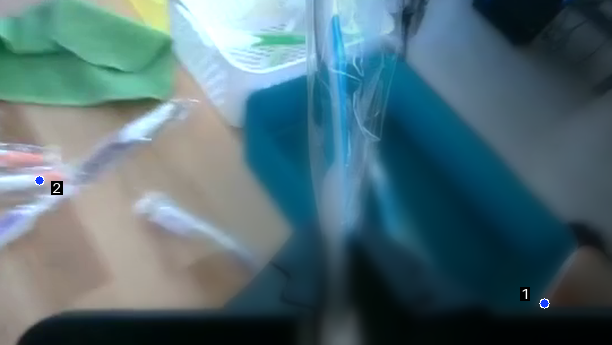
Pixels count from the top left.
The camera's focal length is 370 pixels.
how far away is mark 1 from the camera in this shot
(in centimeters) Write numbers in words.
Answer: Twenty-six centimetres
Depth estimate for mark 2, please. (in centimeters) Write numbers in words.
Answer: Twenty-six centimetres
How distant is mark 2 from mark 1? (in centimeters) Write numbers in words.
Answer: Thirty-seven centimetres
